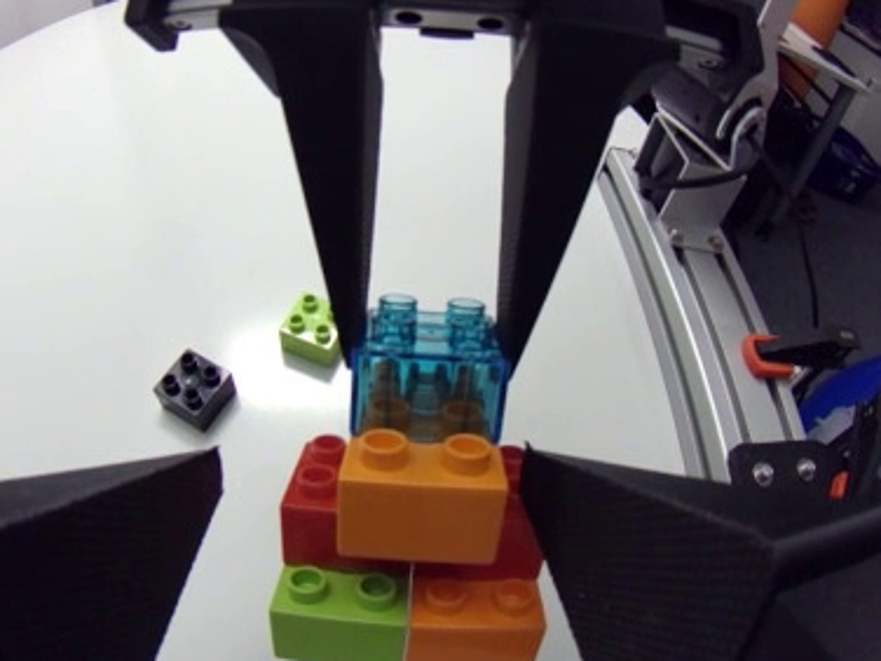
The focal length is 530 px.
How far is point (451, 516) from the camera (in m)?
0.091
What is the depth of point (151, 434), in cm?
26.7
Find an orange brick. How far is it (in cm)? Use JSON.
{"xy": [420, 488], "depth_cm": 9.1}
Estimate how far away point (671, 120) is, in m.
0.316
